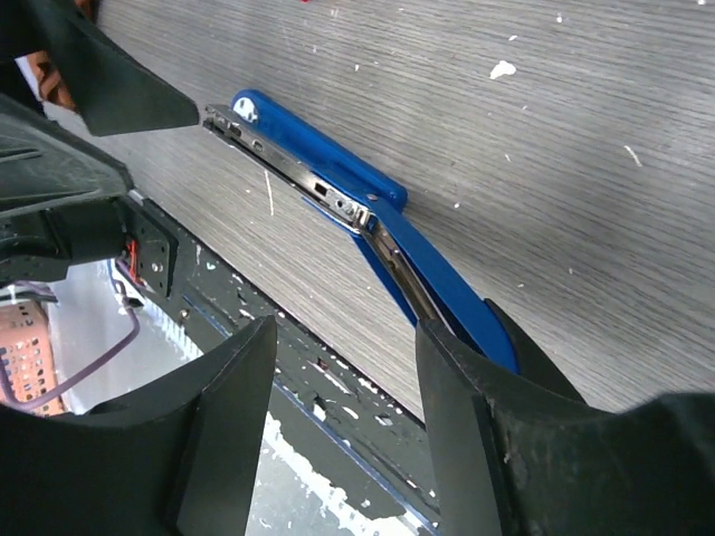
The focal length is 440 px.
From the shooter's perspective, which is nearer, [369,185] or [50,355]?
[369,185]

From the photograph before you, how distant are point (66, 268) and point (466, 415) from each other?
1.425 feet

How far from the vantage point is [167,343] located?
1.530 feet

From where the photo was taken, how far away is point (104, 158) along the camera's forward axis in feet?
0.617

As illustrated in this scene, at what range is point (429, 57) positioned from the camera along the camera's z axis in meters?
0.210

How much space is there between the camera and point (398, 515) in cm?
29.1

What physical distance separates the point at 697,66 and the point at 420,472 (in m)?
0.243

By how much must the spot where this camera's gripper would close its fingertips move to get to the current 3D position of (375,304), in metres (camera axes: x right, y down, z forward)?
(0.017, 0.001, 0.117)

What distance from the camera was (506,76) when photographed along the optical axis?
0.620ft

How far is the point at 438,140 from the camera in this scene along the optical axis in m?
0.216

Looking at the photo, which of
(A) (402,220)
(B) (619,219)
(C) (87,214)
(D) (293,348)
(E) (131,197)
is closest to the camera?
(B) (619,219)

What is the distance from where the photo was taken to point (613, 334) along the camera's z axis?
184mm

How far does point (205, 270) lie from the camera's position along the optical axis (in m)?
0.387

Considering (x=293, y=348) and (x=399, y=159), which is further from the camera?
(x=293, y=348)

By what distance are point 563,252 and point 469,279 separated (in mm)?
47

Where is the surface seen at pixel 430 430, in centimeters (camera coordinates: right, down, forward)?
(2.2, 4.3, 12.0)

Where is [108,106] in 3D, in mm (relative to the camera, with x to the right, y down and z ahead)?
(-145, -100, 260)

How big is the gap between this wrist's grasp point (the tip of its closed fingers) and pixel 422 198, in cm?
10.6

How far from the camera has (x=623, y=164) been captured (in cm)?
16.8

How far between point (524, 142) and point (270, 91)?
0.561 feet

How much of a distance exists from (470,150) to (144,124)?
19.4 centimetres

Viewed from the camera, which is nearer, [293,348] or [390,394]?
[390,394]

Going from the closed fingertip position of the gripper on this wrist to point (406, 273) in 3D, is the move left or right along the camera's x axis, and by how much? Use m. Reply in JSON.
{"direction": "right", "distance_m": 0.025}

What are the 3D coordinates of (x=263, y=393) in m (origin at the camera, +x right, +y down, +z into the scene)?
(-0.025, 0.034, 0.125)

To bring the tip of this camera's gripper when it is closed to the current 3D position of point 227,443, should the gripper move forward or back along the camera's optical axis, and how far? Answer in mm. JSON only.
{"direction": "back", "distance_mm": 60}

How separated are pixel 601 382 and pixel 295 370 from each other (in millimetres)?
210

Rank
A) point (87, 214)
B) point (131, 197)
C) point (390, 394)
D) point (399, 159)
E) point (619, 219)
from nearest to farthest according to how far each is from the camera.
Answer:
point (619, 219)
point (399, 159)
point (390, 394)
point (87, 214)
point (131, 197)
